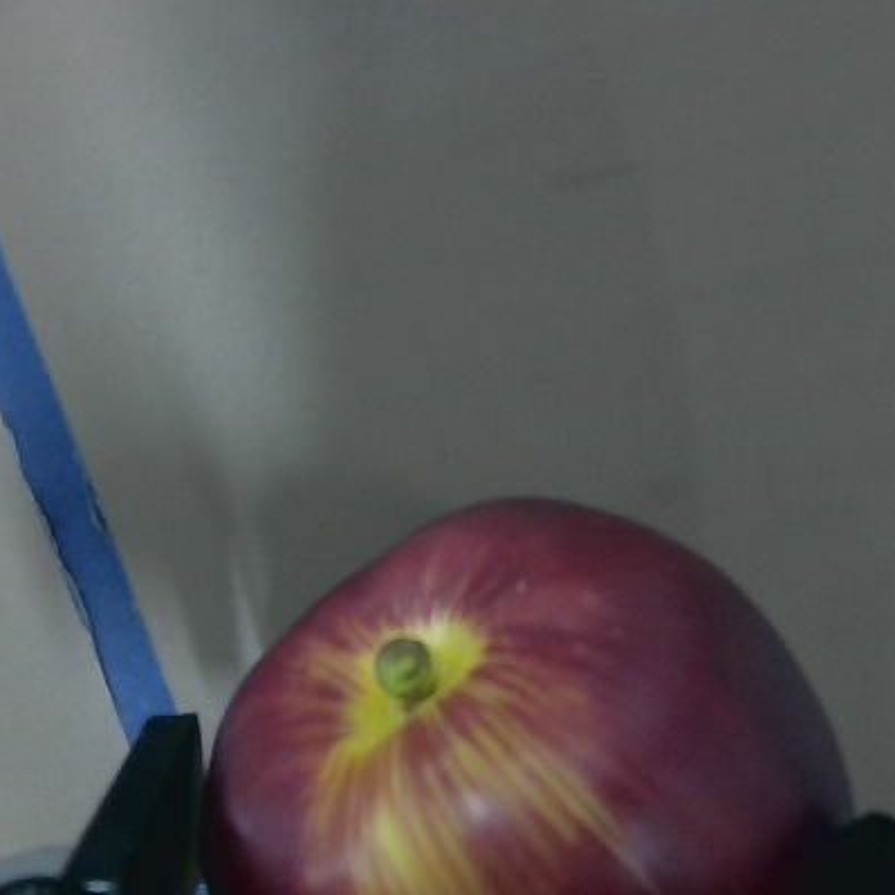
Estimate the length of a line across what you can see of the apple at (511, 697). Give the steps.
Real span ~ 7.6 cm
Opposite edges: (234, 697), (813, 697)
Apparent span = 813 - 234 = 579 px
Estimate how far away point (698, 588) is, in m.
0.133
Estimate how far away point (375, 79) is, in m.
0.152
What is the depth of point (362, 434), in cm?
16.1
